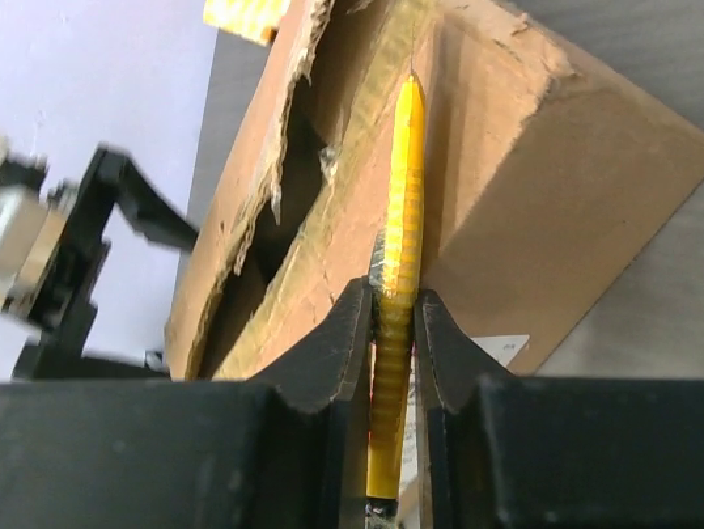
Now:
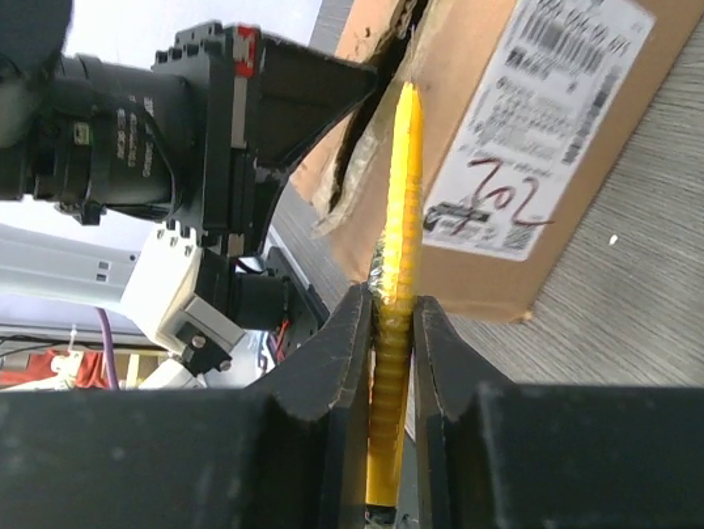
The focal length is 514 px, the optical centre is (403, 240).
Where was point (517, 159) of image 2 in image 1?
hidden
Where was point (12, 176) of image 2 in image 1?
moved
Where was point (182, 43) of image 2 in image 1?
moved
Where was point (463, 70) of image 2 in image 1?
hidden
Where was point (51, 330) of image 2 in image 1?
out of view
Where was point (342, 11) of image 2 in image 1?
[218, 158]
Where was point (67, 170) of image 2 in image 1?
moved
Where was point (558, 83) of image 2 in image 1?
hidden
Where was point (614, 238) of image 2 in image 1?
hidden
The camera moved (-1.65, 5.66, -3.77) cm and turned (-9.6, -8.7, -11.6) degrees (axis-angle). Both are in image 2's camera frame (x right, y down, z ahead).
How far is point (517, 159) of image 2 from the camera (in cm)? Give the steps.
Same point in image 1: hidden, so can't triangulate
Depth: about 22.9 cm
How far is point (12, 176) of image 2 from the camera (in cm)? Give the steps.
Same point in image 1: it moved, so can't triangulate
Depth: about 17.1 cm
